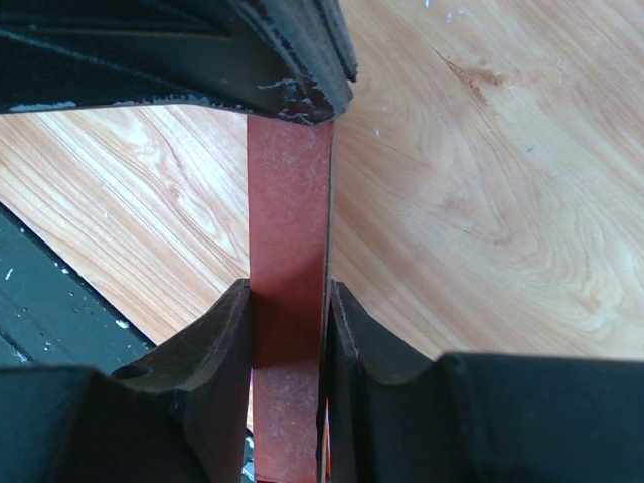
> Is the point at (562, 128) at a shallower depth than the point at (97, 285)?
Yes
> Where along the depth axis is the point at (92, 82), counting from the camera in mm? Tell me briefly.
66 mm from the camera.
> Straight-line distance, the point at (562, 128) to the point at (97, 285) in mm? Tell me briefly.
Around 234 mm, point to point.
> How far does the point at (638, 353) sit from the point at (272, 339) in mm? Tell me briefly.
roughly 172 mm
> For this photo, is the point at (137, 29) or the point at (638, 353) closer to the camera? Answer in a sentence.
The closer one is the point at (137, 29).
